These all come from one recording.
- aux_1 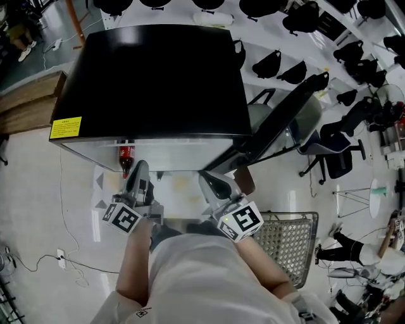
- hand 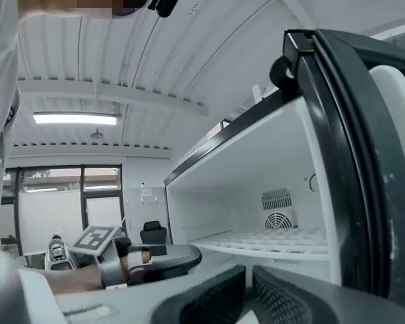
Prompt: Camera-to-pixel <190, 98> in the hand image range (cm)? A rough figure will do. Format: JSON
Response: {"value_cm": 249}

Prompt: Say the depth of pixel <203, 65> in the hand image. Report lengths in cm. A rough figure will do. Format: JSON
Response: {"value_cm": 189}

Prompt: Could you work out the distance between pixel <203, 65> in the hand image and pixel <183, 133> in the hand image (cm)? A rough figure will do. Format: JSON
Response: {"value_cm": 170}

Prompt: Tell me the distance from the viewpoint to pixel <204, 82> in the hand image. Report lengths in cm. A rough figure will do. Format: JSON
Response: {"value_cm": 217}

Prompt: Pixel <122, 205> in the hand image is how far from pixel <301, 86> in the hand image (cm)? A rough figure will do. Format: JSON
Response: {"value_cm": 397}

